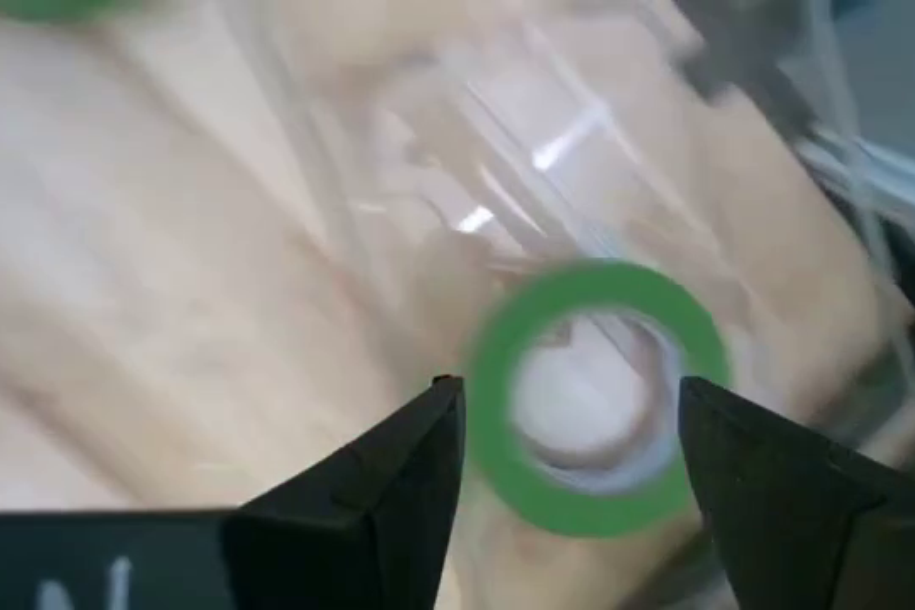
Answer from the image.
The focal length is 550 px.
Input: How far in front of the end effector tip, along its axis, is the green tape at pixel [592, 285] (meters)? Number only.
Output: 0.118
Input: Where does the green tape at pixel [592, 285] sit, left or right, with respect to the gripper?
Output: right
